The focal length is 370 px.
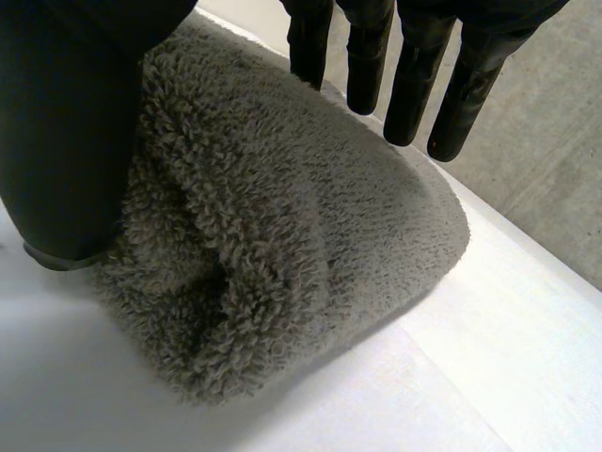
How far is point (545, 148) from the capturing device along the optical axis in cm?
58.6

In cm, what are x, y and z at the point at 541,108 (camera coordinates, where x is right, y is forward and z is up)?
(39.0, 58.8, 18.3)

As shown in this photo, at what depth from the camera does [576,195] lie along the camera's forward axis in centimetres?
56.2

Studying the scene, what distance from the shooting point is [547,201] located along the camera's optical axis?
1.920 feet

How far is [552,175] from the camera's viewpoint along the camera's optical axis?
58.1 cm

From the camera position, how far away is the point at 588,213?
553 mm

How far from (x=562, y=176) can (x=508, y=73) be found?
0.193 m

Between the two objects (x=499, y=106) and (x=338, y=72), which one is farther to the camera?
(x=338, y=72)

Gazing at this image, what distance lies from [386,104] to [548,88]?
0.283 metres

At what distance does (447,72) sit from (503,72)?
0.311 ft

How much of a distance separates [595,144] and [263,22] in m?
0.622

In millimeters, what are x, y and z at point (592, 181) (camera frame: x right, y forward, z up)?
(440, 549, 62)

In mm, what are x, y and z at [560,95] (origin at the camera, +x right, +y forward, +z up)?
(409, 572, 198)

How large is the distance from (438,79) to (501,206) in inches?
10.26

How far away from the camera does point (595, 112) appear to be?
54.5 cm

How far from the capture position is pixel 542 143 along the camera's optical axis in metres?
0.588

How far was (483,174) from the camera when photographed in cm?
64.5

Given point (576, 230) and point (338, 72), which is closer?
point (576, 230)

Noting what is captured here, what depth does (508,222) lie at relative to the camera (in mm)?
597

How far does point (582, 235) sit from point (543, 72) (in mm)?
263
